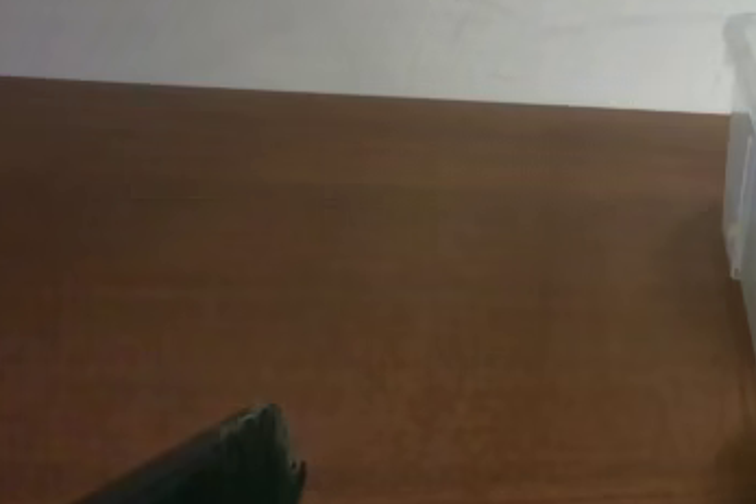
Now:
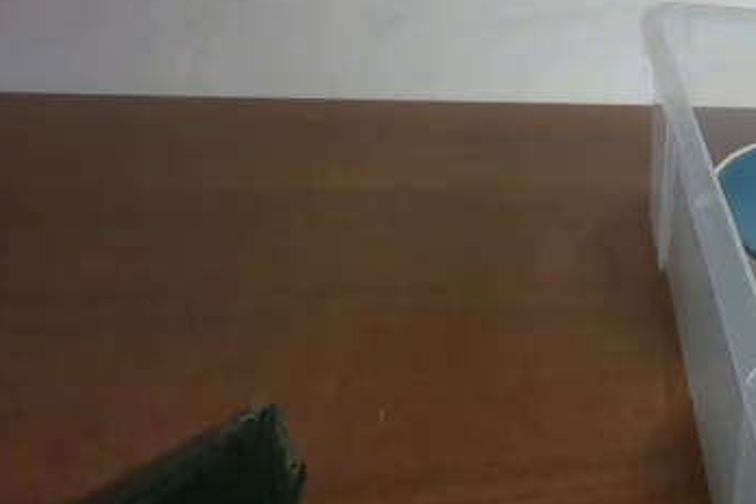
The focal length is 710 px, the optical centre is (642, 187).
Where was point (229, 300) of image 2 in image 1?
[318, 287]
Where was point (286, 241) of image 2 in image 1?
[370, 233]
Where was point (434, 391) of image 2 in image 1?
[512, 388]
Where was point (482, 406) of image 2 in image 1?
[559, 406]
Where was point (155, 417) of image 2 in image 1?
[251, 397]
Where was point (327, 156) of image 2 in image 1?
[409, 152]
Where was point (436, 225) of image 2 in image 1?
[513, 224]
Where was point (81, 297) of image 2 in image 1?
[184, 278]
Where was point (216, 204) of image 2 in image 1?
[305, 194]
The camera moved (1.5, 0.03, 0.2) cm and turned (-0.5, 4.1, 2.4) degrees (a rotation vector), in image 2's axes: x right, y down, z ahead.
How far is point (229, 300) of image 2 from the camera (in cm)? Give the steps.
Same point in image 1: (318, 287)
Lens distortion: small
With the camera's turn undone = (318, 287) rotated by (0.5, -4.1, -2.4) degrees = (260, 299)
Parallax in x = 260 - 229 = 31 px
Pixels from centre = 260 - 642 = -382 px
Depth = (focal length * move right - pixels from centre * move ahead) / parallax = (710 * 1.5 - (-382) * 0.2) / 31 = (1065 - (-76.4)) / 31 = 1141.4 / 31 = 36.8 cm
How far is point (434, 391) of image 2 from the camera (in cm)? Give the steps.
Same point in image 1: (512, 388)
Lens distortion: small
With the camera's turn undone = (512, 388) rotated by (0.5, -4.1, -2.4) degrees = (468, 391)
Parallax in x = 468 - 434 = 34 px
Pixels from centre = 468 - 642 = -174 px
Depth = (focal length * move right - pixels from centre * move ahead) / parallax = (710 * 1.5 - (-174) * 0.2) / 34 = (1065 - (-34.8)) / 34 = 1099.8 / 34 = 32.3 cm
